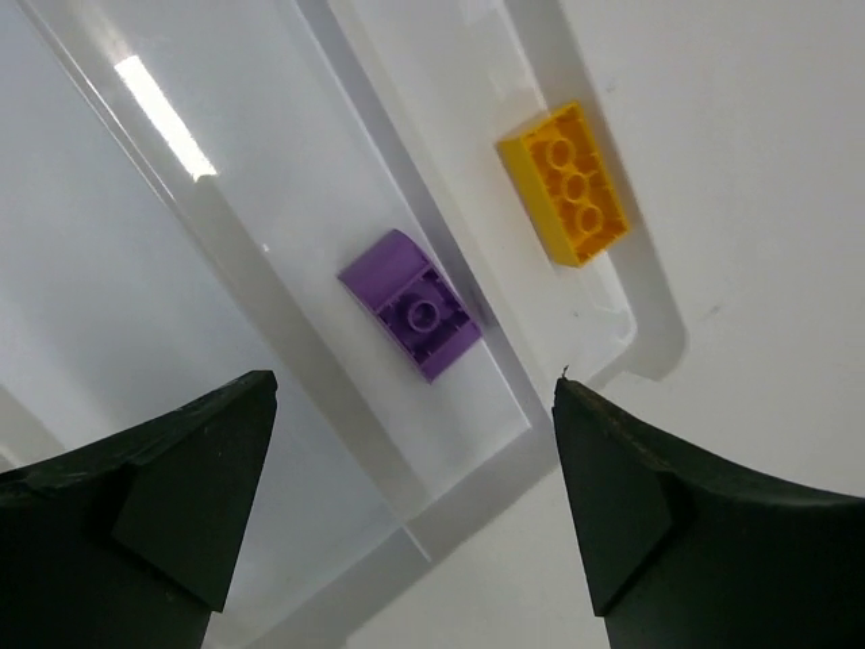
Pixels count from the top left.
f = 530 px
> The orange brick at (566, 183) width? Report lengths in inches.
roughly 1.5 inches
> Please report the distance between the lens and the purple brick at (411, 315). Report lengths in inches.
Close to 8.4 inches.
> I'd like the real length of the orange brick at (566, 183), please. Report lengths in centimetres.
Around 6.3 centimetres long.
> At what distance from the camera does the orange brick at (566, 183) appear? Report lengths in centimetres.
The depth is 23.5 centimetres.
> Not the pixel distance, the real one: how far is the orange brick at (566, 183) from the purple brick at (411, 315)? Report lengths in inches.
roughly 3.7 inches
